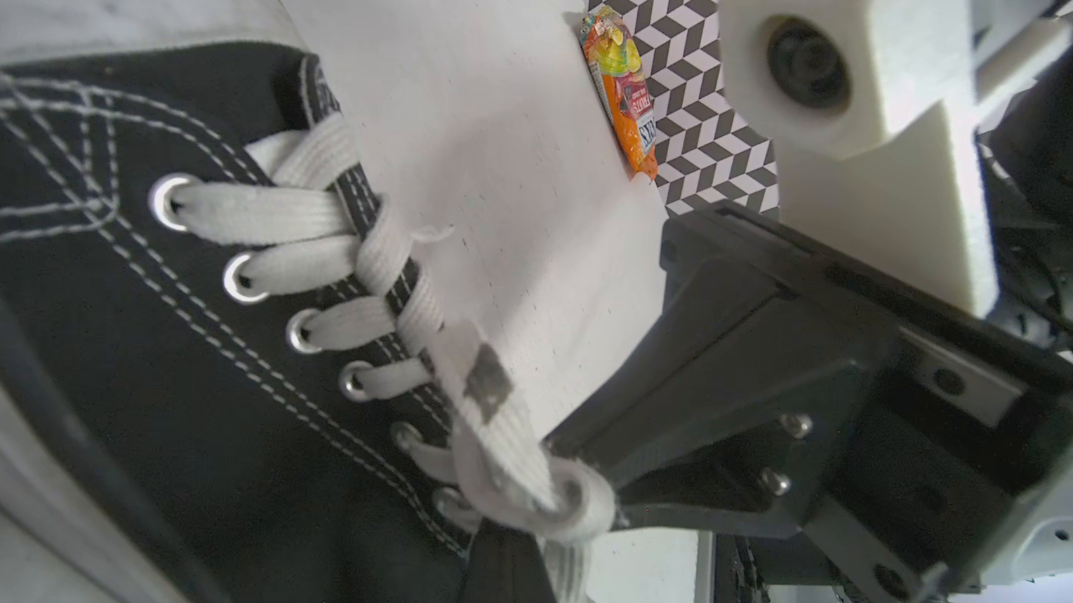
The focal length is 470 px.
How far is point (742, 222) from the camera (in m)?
0.142
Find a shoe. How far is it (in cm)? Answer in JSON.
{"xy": [103, 248], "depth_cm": 6.8}
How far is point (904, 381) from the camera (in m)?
0.110
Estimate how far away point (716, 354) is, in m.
0.111
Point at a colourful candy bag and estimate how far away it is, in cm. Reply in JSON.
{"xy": [608, 46], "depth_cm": 43.1}
